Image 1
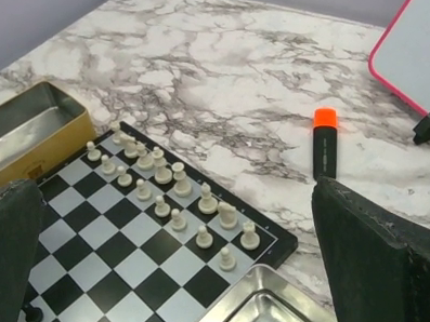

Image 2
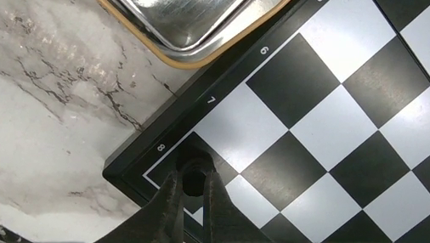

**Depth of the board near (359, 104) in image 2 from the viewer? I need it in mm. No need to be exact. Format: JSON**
{"value_mm": 172}

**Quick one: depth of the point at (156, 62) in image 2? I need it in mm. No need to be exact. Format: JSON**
{"value_mm": 172}

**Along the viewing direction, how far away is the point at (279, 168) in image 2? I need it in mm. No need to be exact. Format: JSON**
{"value_mm": 178}

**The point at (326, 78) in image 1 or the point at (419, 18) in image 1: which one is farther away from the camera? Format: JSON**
{"value": "point at (326, 78) in image 1"}

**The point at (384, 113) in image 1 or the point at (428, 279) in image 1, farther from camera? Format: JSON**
{"value": "point at (384, 113) in image 1"}

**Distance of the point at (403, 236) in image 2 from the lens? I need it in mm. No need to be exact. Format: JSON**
{"value_mm": 200}

